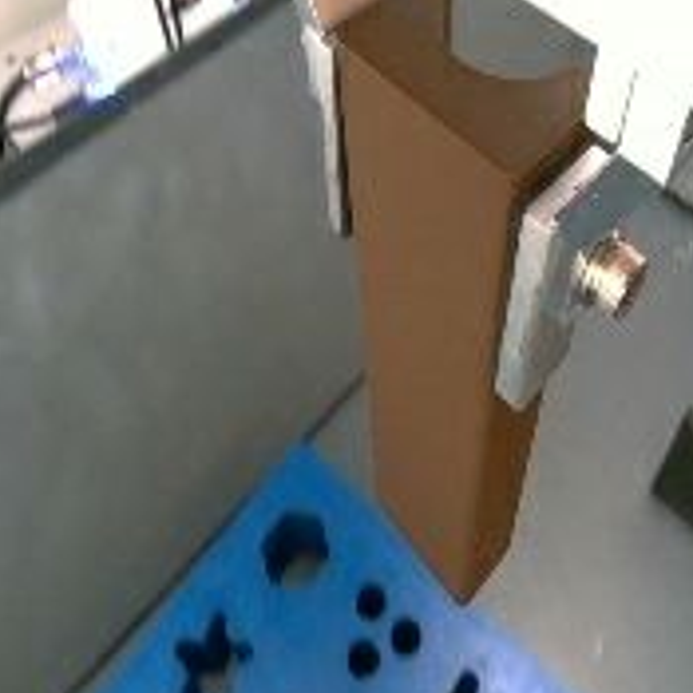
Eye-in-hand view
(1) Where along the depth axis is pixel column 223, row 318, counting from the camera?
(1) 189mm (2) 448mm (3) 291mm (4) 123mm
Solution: 2
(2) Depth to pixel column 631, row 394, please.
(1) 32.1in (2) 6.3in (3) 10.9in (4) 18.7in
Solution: 4
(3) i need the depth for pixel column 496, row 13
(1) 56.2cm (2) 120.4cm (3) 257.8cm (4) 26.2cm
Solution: 1
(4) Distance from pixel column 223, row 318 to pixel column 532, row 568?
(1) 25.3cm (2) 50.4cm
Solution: 1
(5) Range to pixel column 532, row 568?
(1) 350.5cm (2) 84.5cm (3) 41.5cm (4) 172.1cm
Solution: 3
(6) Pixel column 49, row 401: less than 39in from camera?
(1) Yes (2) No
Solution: 1
